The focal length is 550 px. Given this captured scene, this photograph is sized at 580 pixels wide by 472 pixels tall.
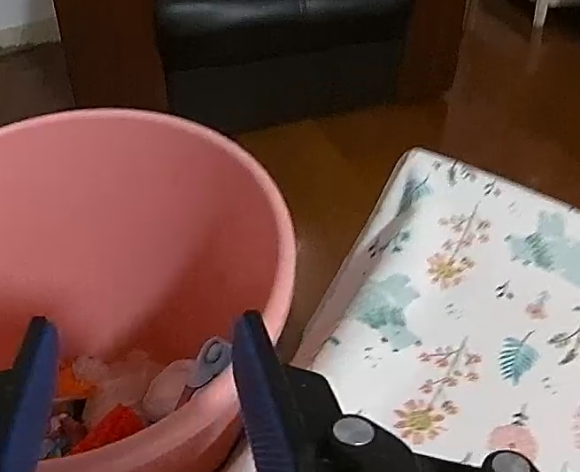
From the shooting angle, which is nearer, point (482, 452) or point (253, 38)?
point (482, 452)

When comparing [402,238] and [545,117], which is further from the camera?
[545,117]

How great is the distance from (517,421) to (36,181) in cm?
29.9

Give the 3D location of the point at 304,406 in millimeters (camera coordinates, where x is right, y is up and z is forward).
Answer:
(4, -30, 96)

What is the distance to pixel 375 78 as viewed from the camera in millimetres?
1209

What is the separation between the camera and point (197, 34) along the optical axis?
95.3 cm

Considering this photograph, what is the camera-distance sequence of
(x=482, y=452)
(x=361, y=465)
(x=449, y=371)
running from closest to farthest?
1. (x=361, y=465)
2. (x=482, y=452)
3. (x=449, y=371)

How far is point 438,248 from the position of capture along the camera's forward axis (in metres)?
0.281

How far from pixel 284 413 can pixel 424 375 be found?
15.9 centimetres

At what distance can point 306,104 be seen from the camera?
1.195 metres

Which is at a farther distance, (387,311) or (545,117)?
(545,117)

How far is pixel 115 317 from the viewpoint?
39.3 cm

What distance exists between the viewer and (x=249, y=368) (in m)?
0.108

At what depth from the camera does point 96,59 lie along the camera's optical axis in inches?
36.89

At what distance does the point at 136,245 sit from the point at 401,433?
8.62 inches

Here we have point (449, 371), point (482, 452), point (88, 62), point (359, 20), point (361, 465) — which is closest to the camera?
point (361, 465)

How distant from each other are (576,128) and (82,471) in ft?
4.809

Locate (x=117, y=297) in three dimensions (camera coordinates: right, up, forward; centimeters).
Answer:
(-12.4, -4.6, 38.2)

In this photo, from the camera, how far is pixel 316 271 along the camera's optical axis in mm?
939

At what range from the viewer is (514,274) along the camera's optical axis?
0.273 metres

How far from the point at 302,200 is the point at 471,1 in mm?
1367

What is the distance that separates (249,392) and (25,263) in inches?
11.01

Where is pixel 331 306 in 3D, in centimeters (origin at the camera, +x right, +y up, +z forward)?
(2.2, -3.6, 27.9)
